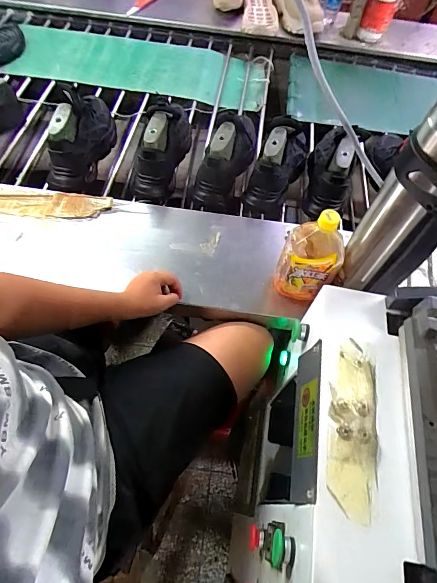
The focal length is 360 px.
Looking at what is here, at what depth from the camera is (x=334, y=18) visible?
1.52 m

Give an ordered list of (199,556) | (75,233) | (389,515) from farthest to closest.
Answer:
(199,556), (75,233), (389,515)

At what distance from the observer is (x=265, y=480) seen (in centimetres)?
80.6

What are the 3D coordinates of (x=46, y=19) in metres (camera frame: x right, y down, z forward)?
(-0.676, -1.068, 1.428)

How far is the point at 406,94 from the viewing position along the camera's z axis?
129.7 centimetres

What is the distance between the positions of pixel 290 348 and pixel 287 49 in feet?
4.01

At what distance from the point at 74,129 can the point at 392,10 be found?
1216 millimetres

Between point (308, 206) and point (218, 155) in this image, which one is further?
point (308, 206)

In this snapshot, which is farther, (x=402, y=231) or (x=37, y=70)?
(x=37, y=70)

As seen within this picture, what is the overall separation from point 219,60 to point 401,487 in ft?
4.61

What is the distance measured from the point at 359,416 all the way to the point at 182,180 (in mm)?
1185

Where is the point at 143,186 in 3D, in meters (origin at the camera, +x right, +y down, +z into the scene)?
(-0.181, -0.253, 0.872)

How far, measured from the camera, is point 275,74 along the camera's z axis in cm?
152.8

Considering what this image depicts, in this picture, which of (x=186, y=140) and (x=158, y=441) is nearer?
(x=158, y=441)

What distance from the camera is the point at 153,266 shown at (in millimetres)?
752

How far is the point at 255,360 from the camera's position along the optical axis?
0.70 meters

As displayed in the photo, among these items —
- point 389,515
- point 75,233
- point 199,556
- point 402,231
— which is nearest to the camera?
point 389,515

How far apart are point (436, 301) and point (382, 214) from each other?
0.15 m

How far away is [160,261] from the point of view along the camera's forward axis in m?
0.76

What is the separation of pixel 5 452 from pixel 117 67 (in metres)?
1.35

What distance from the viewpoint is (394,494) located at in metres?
0.43

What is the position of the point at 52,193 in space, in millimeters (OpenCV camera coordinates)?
(-383, -226, 839)

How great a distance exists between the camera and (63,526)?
0.32 metres
